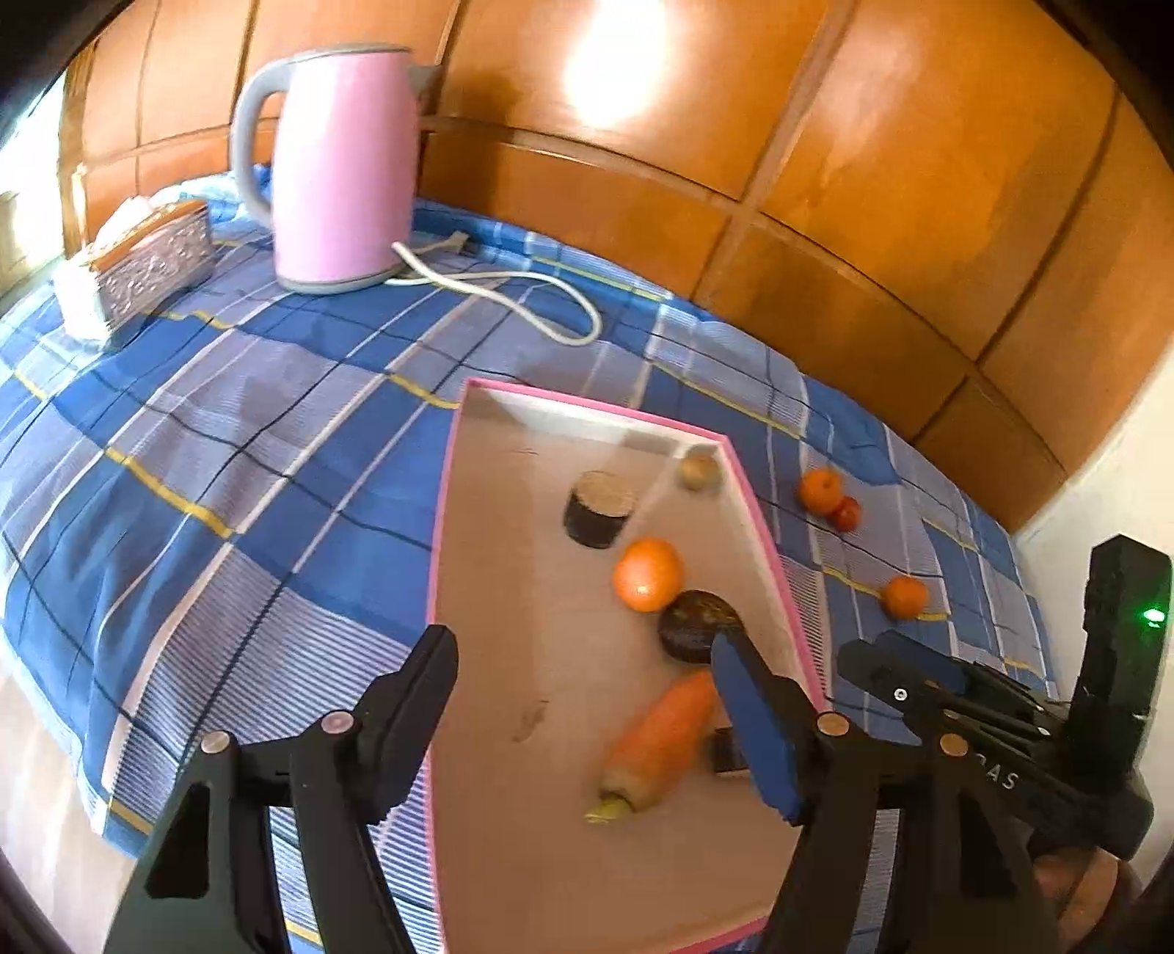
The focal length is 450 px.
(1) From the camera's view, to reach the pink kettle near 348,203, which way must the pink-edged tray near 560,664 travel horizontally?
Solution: left
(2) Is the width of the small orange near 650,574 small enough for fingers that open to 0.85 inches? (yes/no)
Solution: no
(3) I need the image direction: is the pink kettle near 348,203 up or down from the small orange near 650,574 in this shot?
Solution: up
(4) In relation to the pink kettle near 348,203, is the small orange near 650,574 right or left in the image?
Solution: right
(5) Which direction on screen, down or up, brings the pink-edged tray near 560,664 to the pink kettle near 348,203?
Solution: up
